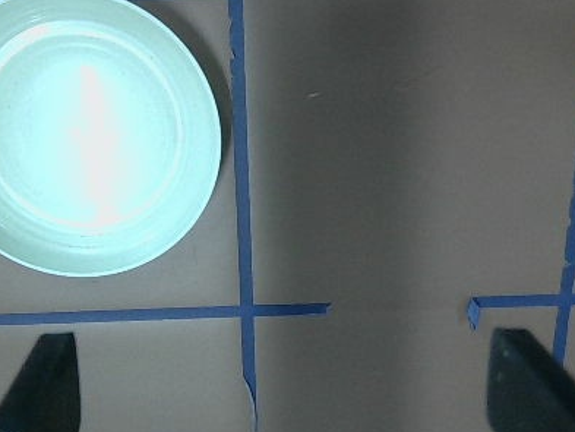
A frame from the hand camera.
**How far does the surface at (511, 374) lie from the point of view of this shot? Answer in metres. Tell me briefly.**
Somewhere near 0.139 m.

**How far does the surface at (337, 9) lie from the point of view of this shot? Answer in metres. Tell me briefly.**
Looks like 0.445 m.

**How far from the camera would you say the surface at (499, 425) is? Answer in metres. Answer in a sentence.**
It's 0.146 m away.

